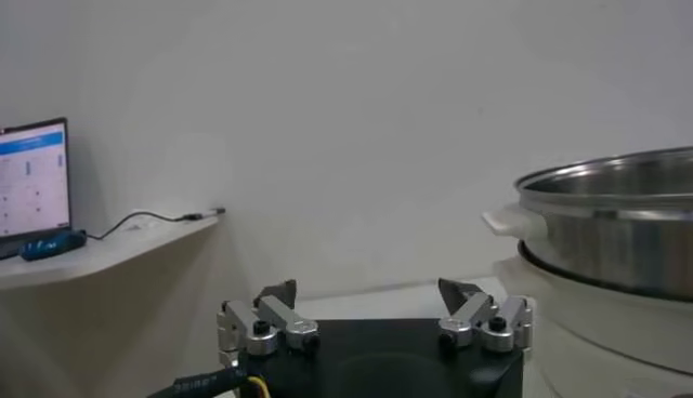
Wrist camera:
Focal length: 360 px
Question: How much more distant than the spot at pixel column 575, row 309 is the spot at pixel column 615, row 17?
Answer: roughly 0.312 meters

Question: Which is closer to the camera if you compare the spot at pixel column 114, row 148 and the spot at pixel column 592, row 36?
Answer: the spot at pixel column 592, row 36

Question: Work out whether the spot at pixel column 61, row 296 or the spot at pixel column 435, row 31 is the more distant one.
Answer: the spot at pixel column 61, row 296

